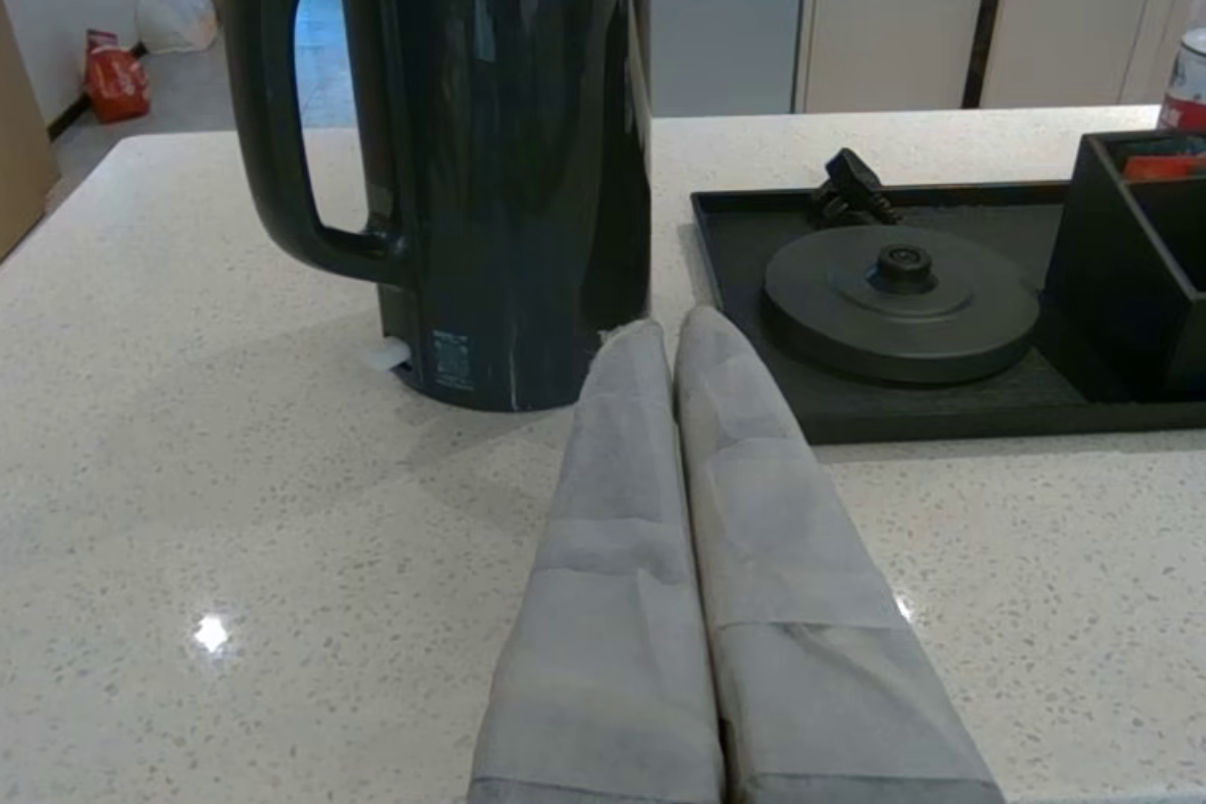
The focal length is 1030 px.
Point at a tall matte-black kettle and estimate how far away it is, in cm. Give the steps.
Position in the image: (496, 114)
Edge pixels: (236, 127), (648, 128)
Apparent size = √((648 - 236)² + (128 - 127)²) = 412 px
Real size ≈ 17.2 cm
Depth = focal length × real size / apparent size = 1030 × 17.2 / 412 = 43.0 cm
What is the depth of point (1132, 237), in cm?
48.0
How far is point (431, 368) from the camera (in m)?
0.487
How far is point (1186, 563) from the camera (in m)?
0.403
